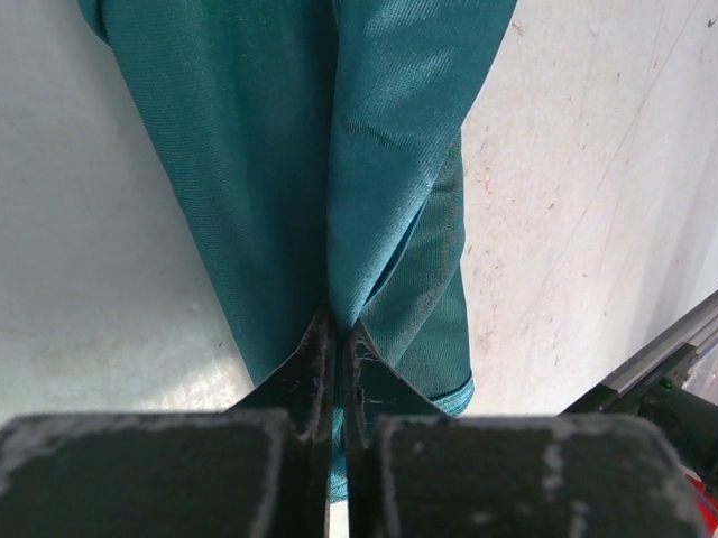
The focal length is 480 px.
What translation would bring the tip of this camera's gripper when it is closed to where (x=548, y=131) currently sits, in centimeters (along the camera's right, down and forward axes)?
(8.7, -7.8, 6.2)

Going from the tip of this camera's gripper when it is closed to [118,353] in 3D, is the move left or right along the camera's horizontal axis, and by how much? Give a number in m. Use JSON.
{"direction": "left", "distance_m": 0.056}

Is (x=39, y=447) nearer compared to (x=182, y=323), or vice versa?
(x=39, y=447)

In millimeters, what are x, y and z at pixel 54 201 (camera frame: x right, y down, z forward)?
(-64, -14, 99)

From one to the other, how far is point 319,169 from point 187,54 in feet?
0.15

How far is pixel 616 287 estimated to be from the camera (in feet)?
1.09

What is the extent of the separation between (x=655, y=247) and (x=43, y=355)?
1.248ft

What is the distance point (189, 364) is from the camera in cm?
13.4

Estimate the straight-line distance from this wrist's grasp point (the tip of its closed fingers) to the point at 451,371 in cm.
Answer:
5.5

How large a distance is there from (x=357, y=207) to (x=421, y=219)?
0.04 m

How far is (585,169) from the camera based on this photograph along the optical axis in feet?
0.80

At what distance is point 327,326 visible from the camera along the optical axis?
0.422 ft

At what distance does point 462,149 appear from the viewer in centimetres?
17.8

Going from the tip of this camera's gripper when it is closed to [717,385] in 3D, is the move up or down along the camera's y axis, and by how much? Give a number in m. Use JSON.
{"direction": "down", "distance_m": 0.149}

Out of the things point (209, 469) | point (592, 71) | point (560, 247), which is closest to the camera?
point (209, 469)

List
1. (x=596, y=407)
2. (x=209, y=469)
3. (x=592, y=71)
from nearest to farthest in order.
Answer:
(x=209, y=469) → (x=592, y=71) → (x=596, y=407)

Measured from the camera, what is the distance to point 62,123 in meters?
0.10

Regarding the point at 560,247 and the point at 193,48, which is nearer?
the point at 193,48

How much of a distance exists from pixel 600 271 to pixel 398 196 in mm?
232

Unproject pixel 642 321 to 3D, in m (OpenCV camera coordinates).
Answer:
(0.231, 0.043, 0.397)

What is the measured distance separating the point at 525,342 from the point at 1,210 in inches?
9.63

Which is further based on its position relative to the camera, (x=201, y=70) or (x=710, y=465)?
(x=710, y=465)

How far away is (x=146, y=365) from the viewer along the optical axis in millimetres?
126

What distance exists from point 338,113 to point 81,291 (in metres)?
0.07

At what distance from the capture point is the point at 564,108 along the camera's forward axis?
213 mm

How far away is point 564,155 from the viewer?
226 millimetres

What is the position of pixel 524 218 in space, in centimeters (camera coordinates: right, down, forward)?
(7.5, -2.3, 22.2)
